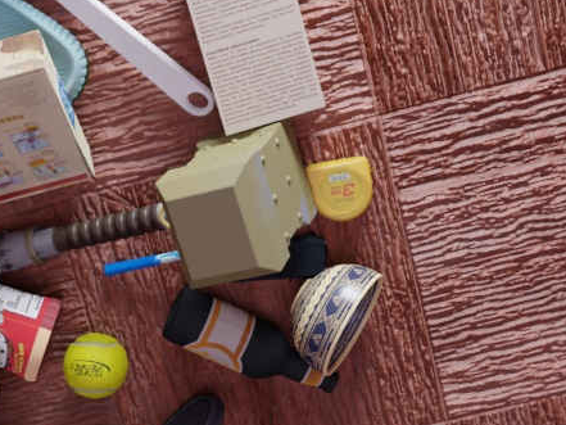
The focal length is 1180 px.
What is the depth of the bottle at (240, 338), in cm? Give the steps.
Edges: (169, 310), (337, 384)
Real span: about 18.5 cm
Span in pixels = sqrt((337 - 169)^2 + (384 - 310)^2) = 184 px
Distance = focal length * real span / span in pixels = 1180 * 18.5 / 184 = 118.6 cm
